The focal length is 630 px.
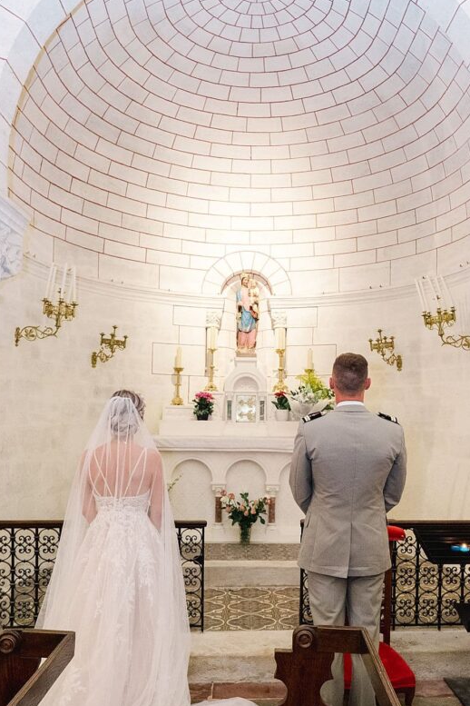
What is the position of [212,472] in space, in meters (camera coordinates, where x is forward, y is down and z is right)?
(7.17, 1.38, -0.25)

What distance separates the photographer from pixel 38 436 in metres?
6.75

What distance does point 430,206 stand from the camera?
7738 mm

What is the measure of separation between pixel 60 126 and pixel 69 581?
5.36 metres

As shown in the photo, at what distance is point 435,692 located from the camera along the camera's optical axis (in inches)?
159

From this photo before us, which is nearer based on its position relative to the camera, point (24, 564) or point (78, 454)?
point (24, 564)

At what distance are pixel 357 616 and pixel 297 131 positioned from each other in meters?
6.89

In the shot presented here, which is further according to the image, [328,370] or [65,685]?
[328,370]

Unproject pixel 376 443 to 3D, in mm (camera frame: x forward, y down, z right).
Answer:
(3243, 477, 745)

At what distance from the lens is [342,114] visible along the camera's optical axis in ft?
26.8

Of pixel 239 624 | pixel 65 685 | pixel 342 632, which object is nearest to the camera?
pixel 342 632

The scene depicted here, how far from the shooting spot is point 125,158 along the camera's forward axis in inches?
326

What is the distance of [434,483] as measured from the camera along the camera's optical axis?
7.25m

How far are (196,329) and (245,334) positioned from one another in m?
0.70

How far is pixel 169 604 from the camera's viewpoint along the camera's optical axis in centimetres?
364

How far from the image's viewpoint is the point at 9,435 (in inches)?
244

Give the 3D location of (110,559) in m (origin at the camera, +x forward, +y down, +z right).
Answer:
(3.55, 1.17, -0.71)

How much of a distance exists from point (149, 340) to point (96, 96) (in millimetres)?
3027

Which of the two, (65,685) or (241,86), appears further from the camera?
(241,86)

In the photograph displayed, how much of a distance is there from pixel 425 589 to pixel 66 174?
19.8 ft

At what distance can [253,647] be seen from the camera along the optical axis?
4.37 m

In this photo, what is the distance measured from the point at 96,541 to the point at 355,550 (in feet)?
4.86

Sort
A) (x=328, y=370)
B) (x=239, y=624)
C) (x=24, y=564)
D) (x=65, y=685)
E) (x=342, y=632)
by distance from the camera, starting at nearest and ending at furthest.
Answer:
(x=342, y=632), (x=65, y=685), (x=239, y=624), (x=24, y=564), (x=328, y=370)
